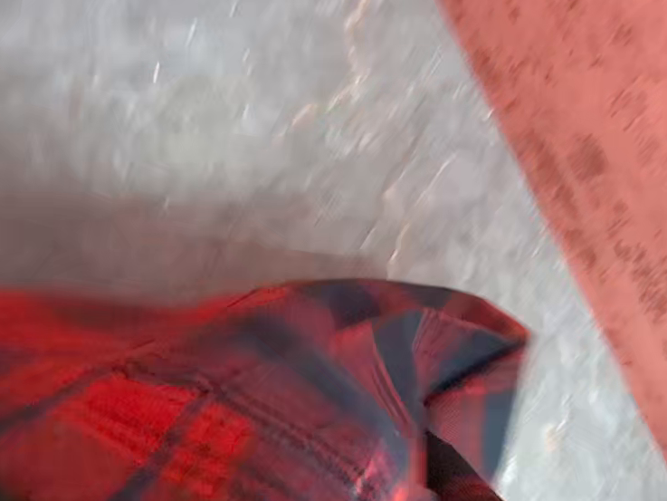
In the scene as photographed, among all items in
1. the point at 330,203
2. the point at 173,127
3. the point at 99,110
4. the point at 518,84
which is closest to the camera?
the point at 99,110

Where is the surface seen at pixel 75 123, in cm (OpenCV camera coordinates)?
(-10.8, -4.9, 26.4)

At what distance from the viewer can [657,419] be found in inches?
23.34

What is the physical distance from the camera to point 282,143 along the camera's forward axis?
0.34 meters

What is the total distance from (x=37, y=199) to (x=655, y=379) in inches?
22.11

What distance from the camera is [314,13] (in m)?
0.39

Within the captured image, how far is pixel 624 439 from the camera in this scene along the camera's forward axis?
493 mm

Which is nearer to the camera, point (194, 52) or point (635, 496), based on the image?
point (194, 52)

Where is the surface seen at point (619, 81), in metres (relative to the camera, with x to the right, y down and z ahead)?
(0.241, -0.132, 0.505)

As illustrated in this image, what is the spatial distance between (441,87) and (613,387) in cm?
27.8

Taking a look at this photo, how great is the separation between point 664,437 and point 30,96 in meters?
0.61

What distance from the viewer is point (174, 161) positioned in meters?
0.29

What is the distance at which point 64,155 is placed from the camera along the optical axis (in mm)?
257

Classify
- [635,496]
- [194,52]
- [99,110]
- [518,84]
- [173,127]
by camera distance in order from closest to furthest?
[99,110]
[173,127]
[194,52]
[635,496]
[518,84]

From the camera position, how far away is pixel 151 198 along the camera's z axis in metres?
0.28

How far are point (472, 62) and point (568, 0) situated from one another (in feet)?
0.33

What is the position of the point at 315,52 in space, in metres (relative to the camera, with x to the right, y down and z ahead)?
(-0.010, -0.113, 0.382)

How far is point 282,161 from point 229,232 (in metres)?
0.06

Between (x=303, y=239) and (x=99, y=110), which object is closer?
(x=99, y=110)

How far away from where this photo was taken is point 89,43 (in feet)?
0.92

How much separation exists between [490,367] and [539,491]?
14.4cm

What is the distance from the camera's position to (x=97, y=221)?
0.845 ft
